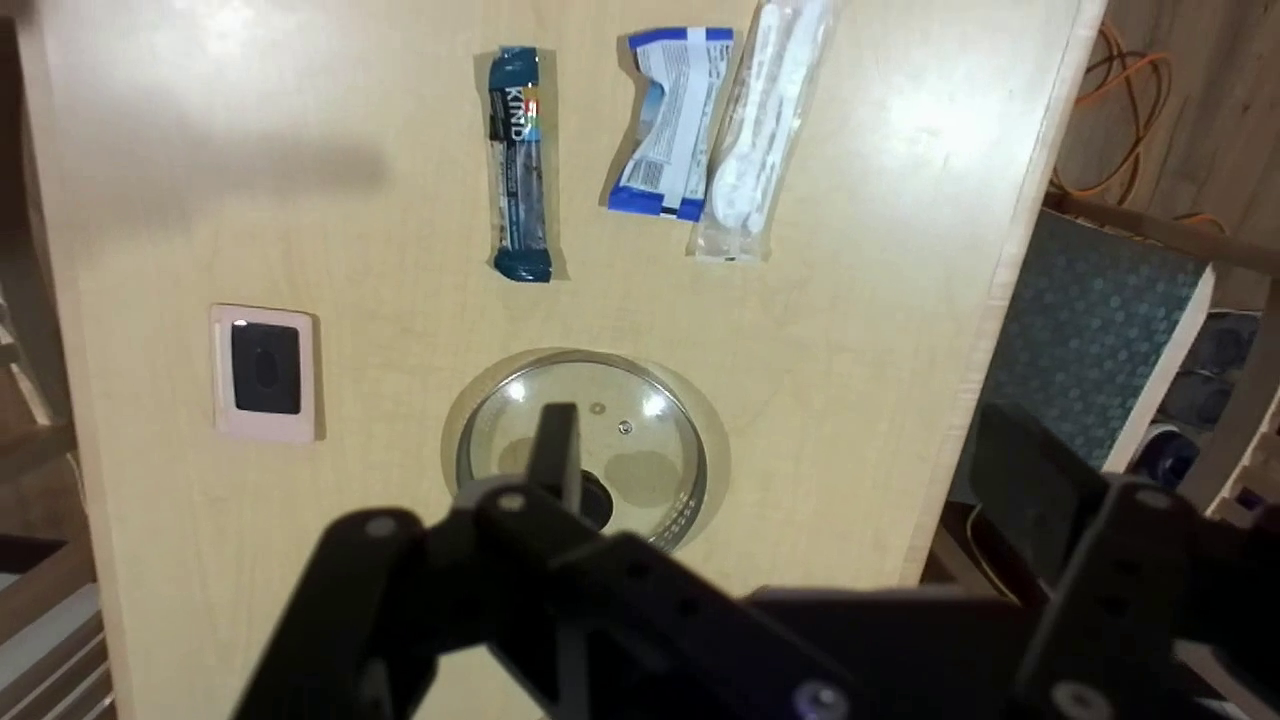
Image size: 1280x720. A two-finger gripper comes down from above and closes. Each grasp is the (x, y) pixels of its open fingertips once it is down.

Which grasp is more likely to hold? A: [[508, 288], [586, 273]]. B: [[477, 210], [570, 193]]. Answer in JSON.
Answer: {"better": "B", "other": "slips"}

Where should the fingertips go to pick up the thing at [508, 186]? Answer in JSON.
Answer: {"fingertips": [[479, 166], [556, 168]]}

